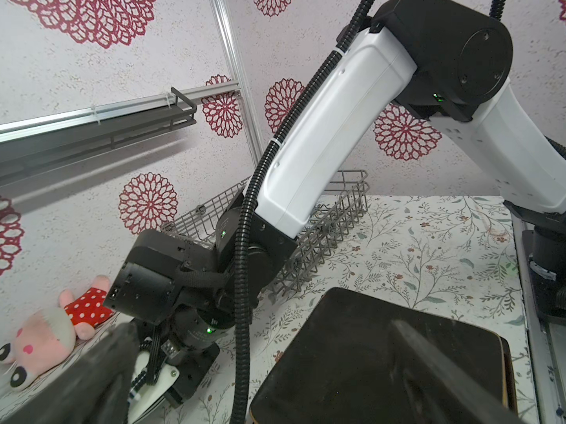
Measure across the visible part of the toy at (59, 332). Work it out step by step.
True size ≈ 9.6 cm
Endpoints: (42, 309), (72, 349)
Size in the image = √((72 − 42)² + (349 − 309)²) = 50 px
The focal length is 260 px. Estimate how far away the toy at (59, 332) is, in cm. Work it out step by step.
Depth = focal length × true size ÷ size in the image = 260 × 9.6 ÷ 50 = 49.9 cm
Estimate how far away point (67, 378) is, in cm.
6.8
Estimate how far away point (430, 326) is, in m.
0.313
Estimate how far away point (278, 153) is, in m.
0.248
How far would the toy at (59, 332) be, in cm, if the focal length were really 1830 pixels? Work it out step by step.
Depth = focal length × true size ÷ size in the image = 1830 × 9.6 ÷ 50 = 351.4 cm
